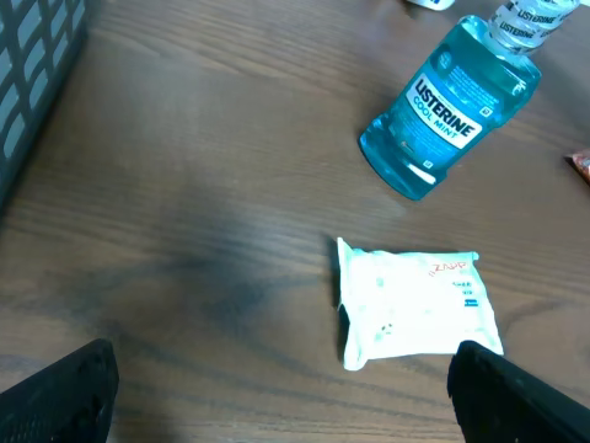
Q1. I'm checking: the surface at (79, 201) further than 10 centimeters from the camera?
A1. Yes

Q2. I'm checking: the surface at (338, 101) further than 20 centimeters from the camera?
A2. Yes

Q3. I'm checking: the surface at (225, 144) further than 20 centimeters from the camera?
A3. Yes

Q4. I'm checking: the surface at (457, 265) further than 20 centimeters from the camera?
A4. Yes

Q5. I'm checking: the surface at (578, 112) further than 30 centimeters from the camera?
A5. Yes

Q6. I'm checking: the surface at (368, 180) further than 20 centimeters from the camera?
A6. Yes

